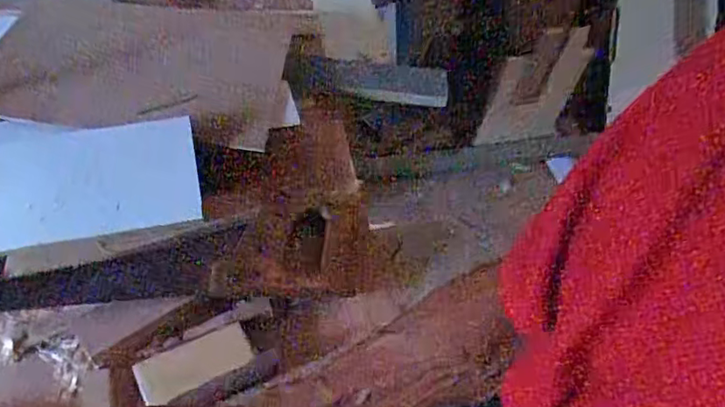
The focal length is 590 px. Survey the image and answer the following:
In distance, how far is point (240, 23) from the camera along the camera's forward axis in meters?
0.879

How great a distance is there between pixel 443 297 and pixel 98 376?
314 mm

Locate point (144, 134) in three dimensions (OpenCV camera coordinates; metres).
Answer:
(-0.224, -0.071, 0.597)

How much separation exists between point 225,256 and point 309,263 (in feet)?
0.276

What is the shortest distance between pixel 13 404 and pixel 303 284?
278mm

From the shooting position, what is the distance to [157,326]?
526 mm

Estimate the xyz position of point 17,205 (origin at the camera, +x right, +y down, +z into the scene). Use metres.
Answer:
(-0.338, 0.002, 0.559)

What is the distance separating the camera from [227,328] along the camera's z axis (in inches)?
21.38

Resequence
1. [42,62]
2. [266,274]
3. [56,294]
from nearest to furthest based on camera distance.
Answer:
[56,294], [266,274], [42,62]

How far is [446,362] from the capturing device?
38.4 cm

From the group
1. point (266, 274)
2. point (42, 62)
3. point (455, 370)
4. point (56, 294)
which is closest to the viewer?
point (455, 370)

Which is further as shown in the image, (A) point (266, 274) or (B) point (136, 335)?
(A) point (266, 274)

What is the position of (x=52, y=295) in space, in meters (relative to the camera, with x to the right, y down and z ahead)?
(-0.275, 0.081, 0.506)

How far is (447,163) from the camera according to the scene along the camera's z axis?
2.055 ft

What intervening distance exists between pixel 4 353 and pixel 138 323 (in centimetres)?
12.7

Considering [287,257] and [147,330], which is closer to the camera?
[147,330]

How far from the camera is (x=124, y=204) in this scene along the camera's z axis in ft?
1.857

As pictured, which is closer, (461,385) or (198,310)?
(461,385)

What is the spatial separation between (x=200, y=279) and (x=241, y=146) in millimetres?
151

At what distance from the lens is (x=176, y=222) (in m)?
0.573

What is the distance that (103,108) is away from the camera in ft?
2.873

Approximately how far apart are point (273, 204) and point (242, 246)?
5.7cm

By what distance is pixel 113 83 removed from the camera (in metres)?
0.851
